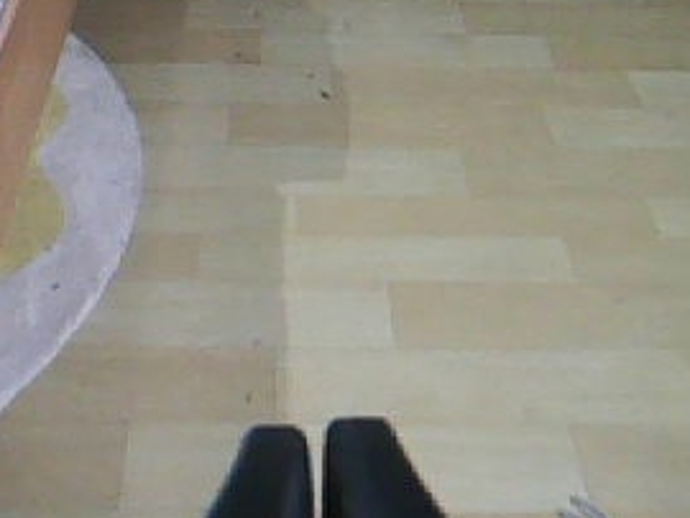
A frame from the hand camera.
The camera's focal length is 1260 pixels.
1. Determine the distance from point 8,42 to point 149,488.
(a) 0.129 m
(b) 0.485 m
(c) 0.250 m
(b) 0.485 m
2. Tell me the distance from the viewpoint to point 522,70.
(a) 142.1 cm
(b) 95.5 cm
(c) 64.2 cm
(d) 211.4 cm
(d) 211.4 cm
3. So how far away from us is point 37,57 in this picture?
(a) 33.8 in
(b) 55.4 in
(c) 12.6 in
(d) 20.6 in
(b) 55.4 in
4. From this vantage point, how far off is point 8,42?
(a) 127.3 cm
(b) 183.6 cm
(a) 127.3 cm
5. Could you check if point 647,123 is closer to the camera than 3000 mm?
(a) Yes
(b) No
(a) Yes
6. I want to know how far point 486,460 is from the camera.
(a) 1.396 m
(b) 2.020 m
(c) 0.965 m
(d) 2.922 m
(a) 1.396 m
